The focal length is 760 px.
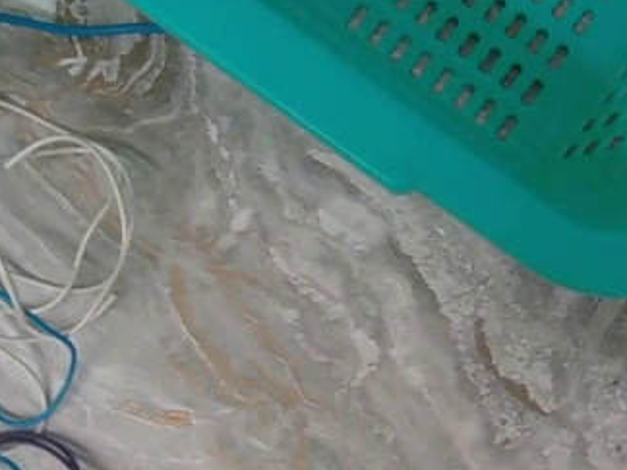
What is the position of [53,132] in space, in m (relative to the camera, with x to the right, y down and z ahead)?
(-0.088, -0.034, 0.265)

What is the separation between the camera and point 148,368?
0.255m

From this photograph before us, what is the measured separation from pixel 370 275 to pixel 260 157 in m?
0.055

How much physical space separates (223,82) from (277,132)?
0.083 ft

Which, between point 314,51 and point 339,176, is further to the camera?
point 339,176

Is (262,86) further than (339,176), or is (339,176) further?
(339,176)

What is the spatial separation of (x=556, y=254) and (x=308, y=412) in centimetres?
12.5

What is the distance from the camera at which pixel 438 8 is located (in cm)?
26.1

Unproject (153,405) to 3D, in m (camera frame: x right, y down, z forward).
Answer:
(-0.054, 0.058, 0.254)

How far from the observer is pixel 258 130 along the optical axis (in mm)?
262

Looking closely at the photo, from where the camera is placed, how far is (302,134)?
0.859 ft

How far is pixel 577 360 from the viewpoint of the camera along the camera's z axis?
0.821ft

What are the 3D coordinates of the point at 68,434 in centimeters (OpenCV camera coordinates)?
(-8.2, 6.7, 25.3)

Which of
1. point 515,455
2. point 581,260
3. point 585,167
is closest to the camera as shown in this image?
point 581,260

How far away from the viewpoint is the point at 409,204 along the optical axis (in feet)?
0.847

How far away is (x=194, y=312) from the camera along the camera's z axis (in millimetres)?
256

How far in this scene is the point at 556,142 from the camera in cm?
25.0

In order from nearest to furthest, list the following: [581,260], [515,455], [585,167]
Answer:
[581,260], [585,167], [515,455]

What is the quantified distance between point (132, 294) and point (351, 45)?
0.112m

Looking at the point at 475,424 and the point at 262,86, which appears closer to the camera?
the point at 262,86

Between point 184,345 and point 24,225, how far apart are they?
0.068 meters

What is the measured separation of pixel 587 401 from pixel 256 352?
0.373ft

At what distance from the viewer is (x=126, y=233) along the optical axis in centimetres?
25.9
